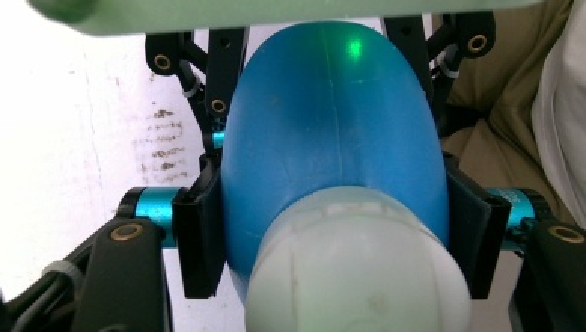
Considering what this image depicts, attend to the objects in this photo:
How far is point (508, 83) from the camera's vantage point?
0.396 m

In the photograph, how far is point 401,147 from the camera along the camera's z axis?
0.080m

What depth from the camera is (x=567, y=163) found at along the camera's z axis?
13.91 inches

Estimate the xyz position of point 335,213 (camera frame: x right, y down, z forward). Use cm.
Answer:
(0.8, 0.9, 6.2)

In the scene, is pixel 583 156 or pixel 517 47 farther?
pixel 517 47

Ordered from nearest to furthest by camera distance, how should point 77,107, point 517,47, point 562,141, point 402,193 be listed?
1. point 402,193
2. point 77,107
3. point 562,141
4. point 517,47

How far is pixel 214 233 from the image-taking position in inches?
3.40

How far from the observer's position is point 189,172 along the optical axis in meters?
0.282

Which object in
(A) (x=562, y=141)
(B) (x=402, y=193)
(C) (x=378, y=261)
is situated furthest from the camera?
(A) (x=562, y=141)

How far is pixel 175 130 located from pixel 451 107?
1.277 feet

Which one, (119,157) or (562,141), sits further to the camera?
(562,141)

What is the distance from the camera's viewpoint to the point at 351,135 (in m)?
0.078

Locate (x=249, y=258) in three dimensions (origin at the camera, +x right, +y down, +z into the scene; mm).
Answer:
(-11, 23, 82)

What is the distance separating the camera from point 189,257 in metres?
0.081

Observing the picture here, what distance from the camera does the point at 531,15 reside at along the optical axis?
1.208 feet

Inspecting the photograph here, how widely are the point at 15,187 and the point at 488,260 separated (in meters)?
0.354

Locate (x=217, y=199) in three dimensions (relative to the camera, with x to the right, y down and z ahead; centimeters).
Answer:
(-2.1, 0.9, 8.9)

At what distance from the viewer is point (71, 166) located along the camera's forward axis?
28.2 centimetres

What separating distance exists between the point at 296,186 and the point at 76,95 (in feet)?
0.929

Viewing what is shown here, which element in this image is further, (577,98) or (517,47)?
(517,47)

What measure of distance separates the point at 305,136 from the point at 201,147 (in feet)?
0.716

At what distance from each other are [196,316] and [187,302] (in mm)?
15
